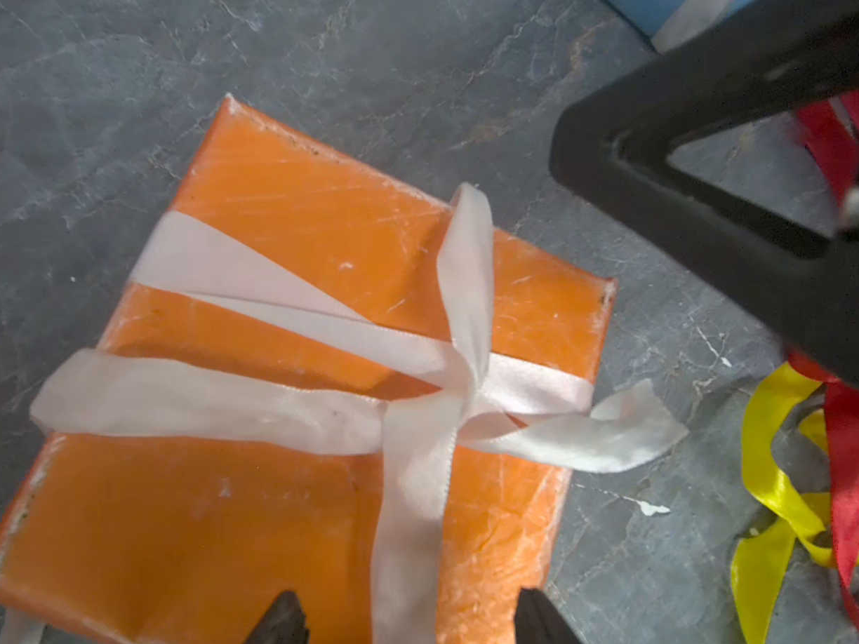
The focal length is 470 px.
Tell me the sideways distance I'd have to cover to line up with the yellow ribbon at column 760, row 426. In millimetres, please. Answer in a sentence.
To line the gripper up with the yellow ribbon at column 760, row 426, it needs to move 163 mm right.
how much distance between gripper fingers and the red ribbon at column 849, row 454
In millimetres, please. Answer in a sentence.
The gap between the jaw tips and the red ribbon at column 849, row 454 is about 241 mm.
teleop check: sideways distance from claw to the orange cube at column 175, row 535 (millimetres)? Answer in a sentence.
With respect to the gripper tips, the lateral displacement of the orange cube at column 175, row 535 is 54 mm left.
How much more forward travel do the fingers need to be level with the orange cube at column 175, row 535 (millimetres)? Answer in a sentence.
Along the gripper's pointing direction, the orange cube at column 175, row 535 lies ahead of the fingertips by 17 mm.
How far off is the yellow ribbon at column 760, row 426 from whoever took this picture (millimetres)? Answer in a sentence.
The yellow ribbon at column 760, row 426 lies at roughly 216 mm from the camera.
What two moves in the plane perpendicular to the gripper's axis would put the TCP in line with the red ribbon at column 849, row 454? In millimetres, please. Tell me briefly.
The gripper should go 207 mm right and 55 mm down.
